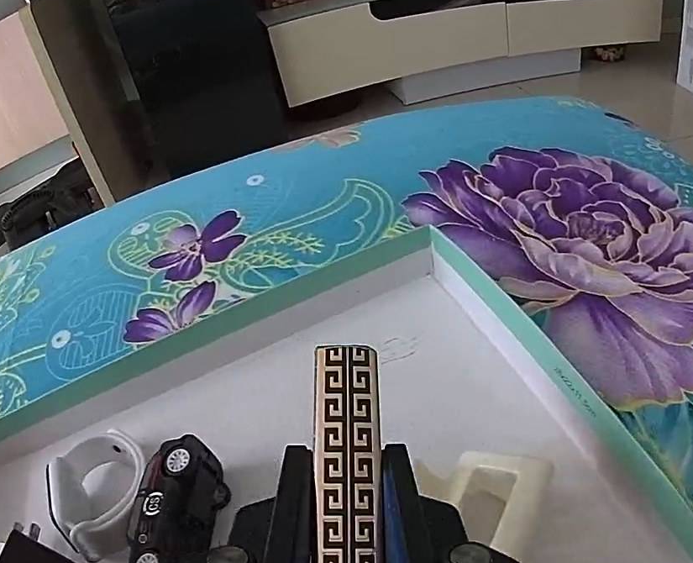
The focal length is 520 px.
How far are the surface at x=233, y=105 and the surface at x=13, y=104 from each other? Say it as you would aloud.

Sixty-four centimetres.

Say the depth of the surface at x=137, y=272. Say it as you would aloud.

Thirty-three centimetres.

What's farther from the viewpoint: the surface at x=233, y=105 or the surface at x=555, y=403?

The surface at x=233, y=105.

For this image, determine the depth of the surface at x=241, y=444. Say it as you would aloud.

Twenty-two centimetres.

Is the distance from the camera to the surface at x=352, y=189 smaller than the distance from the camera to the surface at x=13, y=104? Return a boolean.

True

